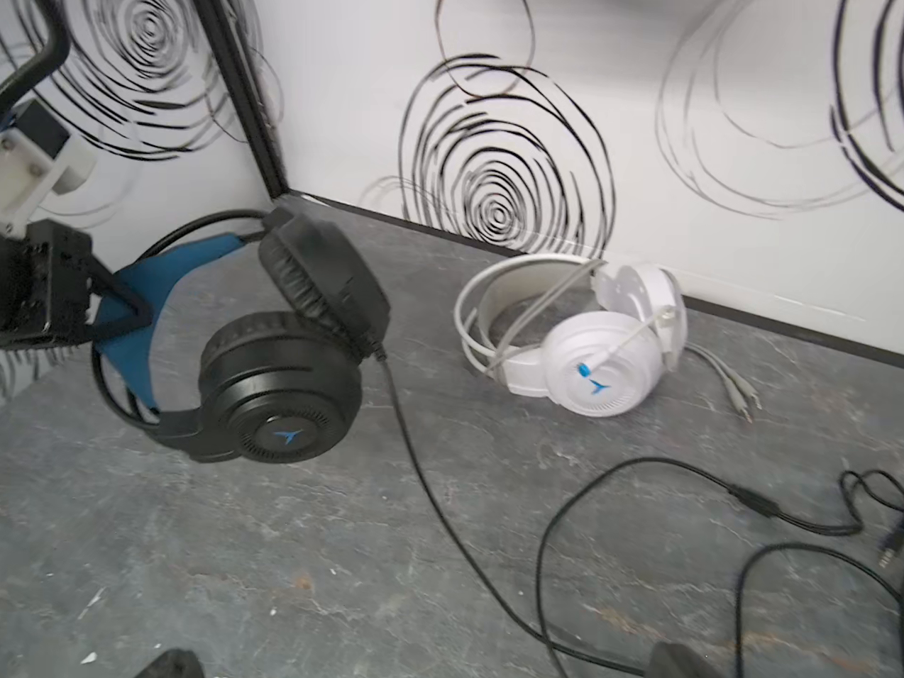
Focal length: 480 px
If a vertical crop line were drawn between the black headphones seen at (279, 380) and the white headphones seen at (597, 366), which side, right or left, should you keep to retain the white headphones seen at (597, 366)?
right

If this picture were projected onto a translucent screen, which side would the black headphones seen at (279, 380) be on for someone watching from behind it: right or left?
right

